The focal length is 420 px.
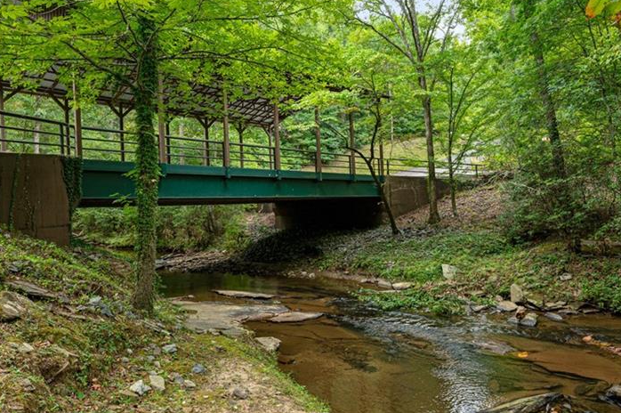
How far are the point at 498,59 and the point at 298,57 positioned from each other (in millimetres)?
8017

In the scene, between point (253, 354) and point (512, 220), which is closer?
point (253, 354)

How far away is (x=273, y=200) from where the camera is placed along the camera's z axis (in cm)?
1564

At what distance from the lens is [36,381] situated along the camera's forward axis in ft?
10.2

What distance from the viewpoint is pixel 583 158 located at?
34.5 feet

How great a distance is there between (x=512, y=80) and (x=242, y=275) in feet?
36.8

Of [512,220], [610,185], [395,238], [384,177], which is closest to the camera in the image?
[610,185]

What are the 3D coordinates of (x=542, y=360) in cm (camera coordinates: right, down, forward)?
(359, 242, 699)

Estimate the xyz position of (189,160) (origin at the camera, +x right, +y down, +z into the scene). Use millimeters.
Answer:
(-8614, -3213, 28833)

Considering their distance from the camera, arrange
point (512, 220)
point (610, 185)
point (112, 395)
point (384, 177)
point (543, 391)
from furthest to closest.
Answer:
point (384, 177) → point (512, 220) → point (610, 185) → point (543, 391) → point (112, 395)

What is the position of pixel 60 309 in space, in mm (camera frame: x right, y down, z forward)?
(-2963, 1212, 4709)

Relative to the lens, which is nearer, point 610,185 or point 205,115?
point 610,185

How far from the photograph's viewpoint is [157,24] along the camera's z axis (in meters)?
4.95

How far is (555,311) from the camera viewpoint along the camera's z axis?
31.3 feet

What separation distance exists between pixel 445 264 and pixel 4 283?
36.7 feet

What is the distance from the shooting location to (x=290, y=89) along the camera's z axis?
270 inches

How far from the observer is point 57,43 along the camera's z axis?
4758 mm

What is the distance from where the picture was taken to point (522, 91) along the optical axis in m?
11.6

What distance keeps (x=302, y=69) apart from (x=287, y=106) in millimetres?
7327

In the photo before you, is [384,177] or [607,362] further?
[384,177]

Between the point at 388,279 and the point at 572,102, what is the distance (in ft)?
22.0

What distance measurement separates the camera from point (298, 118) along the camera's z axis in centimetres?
2668

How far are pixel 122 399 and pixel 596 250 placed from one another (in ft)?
36.1
